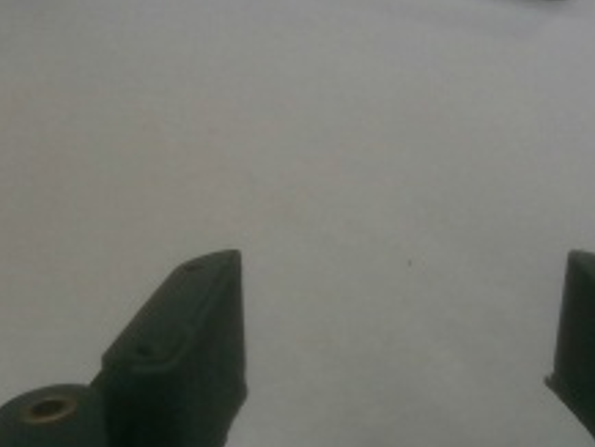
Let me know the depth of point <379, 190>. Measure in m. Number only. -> 0.213
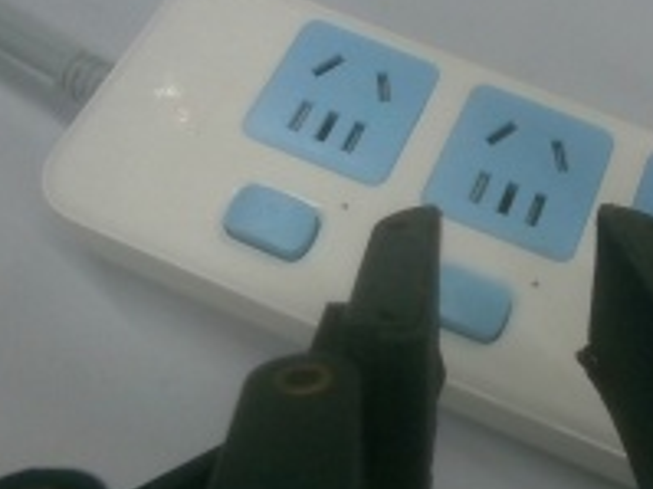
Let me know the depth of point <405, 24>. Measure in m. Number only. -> 0.201
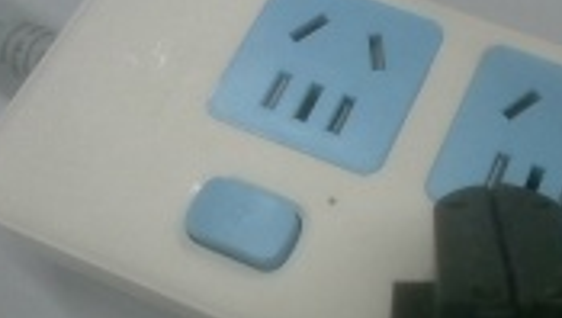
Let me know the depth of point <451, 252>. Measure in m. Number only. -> 0.081
